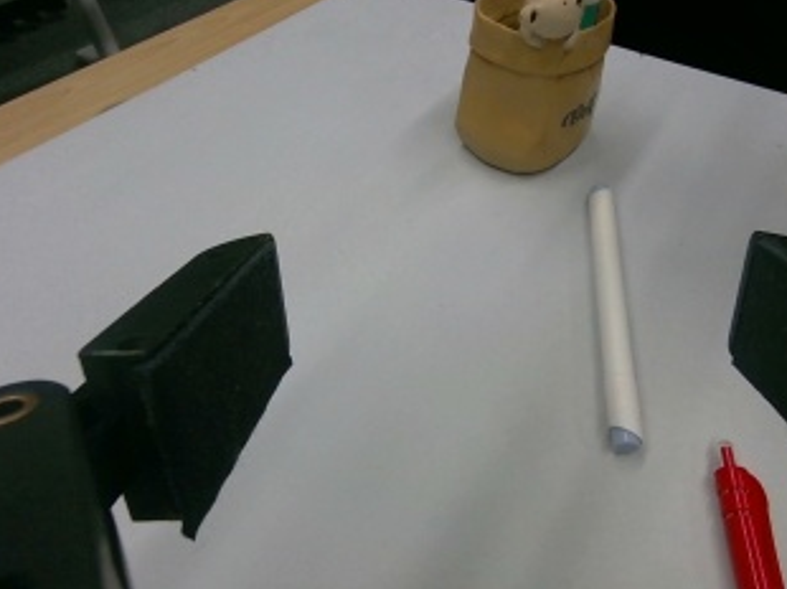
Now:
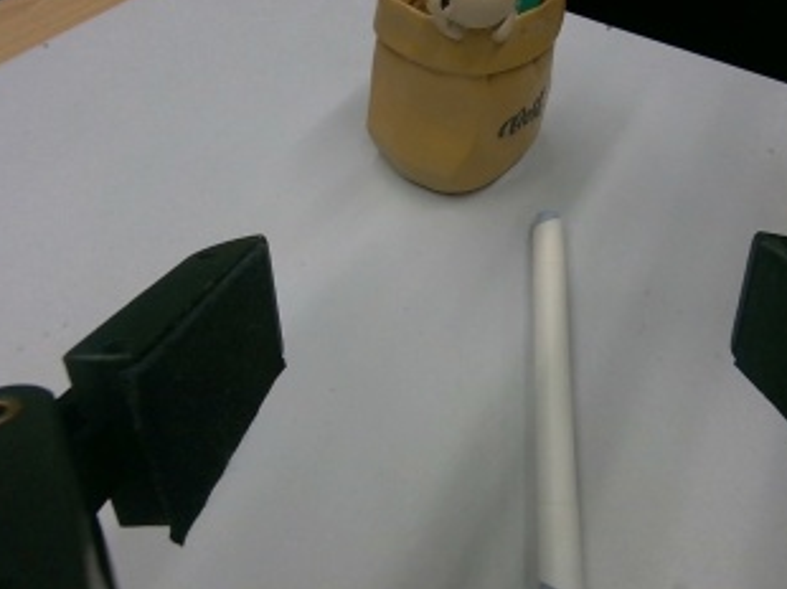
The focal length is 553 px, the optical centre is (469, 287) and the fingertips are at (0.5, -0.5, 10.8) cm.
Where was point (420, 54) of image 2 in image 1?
[507, 60]
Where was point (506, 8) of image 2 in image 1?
[574, 25]
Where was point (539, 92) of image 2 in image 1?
[592, 93]
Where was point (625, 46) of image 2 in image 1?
[655, 69]
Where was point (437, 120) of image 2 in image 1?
[516, 112]
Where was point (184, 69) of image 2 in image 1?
[302, 86]
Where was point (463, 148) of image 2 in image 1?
[534, 134]
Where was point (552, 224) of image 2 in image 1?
[604, 193]
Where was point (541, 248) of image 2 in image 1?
[596, 212]
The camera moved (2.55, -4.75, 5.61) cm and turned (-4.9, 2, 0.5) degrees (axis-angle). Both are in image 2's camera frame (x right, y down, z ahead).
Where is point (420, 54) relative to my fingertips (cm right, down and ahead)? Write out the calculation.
In image 1: (507, 60)
Lens distortion: small
Without the rotation = (507, 60) rotated by (4.9, -2, -0.5) degrees = (487, 3)
Disparity in x = 487 − 420 = 67 px
Pixels from centre = 487 − 469 = 18 px
Depth = (focal length × move right − pixels from centre × move ahead) / disparity = (553 × 2.55 − 18 × 5.61) / 67 = (1410.15 − 100.98) / 67 = 1309.17 / 67 = 19.5 cm
Right of the camera = (x − centre x) × depth / focal length = (420 − 469) × 19.5 / 553 = -1.7 cm
Down from the camera = (y − centre y) × depth / focal length = (54 − 287) × 19.5 / 553 = -8.2 cm
Offset = (right, down, depth) − fingertips = (-1.7, -8.2, 19.5) − (0.5, -0.5, 10.8) = (-2.2, -7.7, 8.7) cm
Between the fingers? no
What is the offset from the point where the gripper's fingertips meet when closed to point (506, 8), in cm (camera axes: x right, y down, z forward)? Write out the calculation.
In image 1: (574, 25)
Lens distortion: small
Without the rotation = (574, 25) rotated by (4.9, -2, -0.5) degrees = (556, -35)
Disparity in x = 556 − 506 = 50 px
Pixels from centre = 556 − 469 = 87 px
Depth = (focal length × move right − pixels from centre × move ahead) / disparity = (553 × 2.55 − 87 × 5.61) / 50 = (1410.15 − 488.07) / 50 = 922.08 / 50 = 18.4 cm
Right of the camera = (x − centre x) × depth / focal length = (506 − 469) × 18.4 / 553 = 1.2 cm
Down from the camera = (y − centre y) × depth / focal length = (8 − 287) × 18.4 / 553 = -9.3 cm
Offset = (right, down, depth) − fingertips = (1.2, -9.3, 18.4) − (0.5, -0.5, 10.8) = (0.7, -8.8, 7.6) cm
Between the fingers? no
